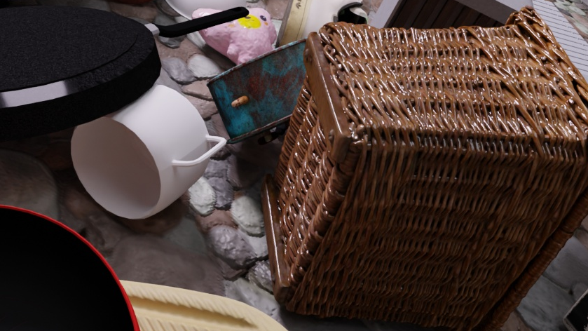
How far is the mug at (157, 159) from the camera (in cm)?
50.0
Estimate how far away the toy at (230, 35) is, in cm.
72.7
